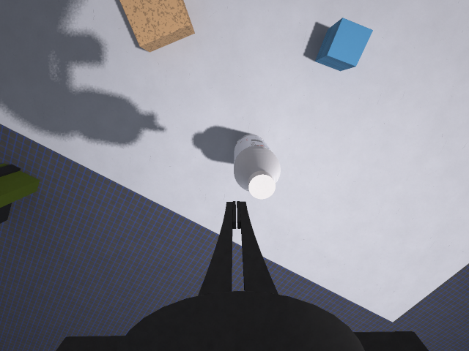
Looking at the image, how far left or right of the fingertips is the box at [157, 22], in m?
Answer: In the left-right direction, the box at [157, 22] is displaced from the claw by 0.111 m left.
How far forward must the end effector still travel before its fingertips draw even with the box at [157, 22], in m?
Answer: Ignoring sideways offset, the box at [157, 22] is ahead of the fingertips along the tool axis by 0.204 m.
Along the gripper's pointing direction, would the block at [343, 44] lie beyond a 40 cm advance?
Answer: Nope
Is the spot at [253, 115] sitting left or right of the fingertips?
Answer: From the hand's current position, the spot at [253, 115] is to the right.
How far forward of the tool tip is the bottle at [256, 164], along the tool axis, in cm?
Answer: The along-axis distance from the fingertips to the bottle at [256, 164] works out to 9.1 cm.
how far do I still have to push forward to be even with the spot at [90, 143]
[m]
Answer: Along where the gripper points, the separation between its tips and the spot at [90, 143] is 0.242 m.
